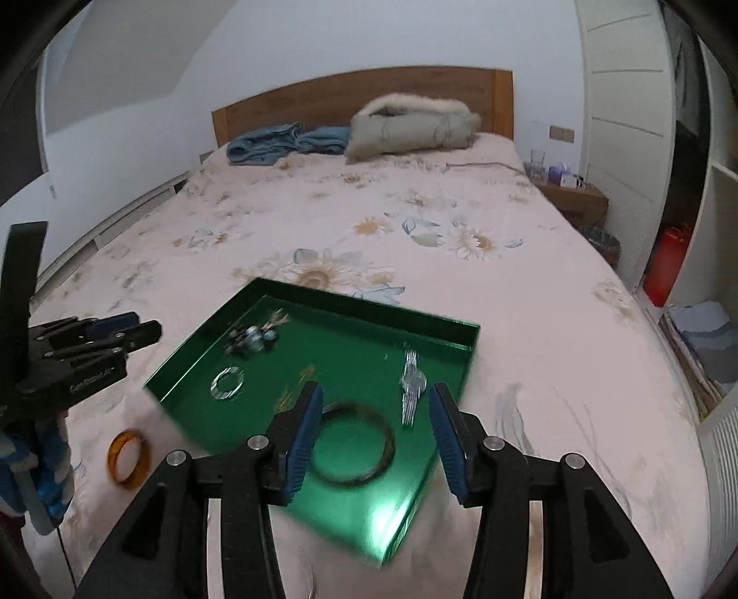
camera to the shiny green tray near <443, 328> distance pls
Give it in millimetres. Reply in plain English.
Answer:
Judging by eye, the shiny green tray near <443, 328> is 280 millimetres from the camera.
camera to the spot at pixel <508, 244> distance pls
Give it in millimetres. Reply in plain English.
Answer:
Judging by eye, the spot at pixel <508, 244> is 447 millimetres from the camera.
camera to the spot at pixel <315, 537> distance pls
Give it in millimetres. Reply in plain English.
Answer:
Judging by eye, the spot at pixel <315, 537> is 157 millimetres from the camera.
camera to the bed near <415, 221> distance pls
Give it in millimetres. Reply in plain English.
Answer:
Judging by eye, the bed near <415, 221> is 535 millimetres from the camera.
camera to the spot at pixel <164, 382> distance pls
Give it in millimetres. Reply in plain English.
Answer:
Judging by eye, the spot at pixel <164, 382> is 258 millimetres from the camera.
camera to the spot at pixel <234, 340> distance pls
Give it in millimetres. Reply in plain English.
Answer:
Judging by eye, the spot at pixel <234, 340> is 311 millimetres from the camera.
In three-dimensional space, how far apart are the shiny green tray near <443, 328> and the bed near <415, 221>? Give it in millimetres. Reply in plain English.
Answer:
The distance from the shiny green tray near <443, 328> to the bed near <415, 221> is 322 millimetres.
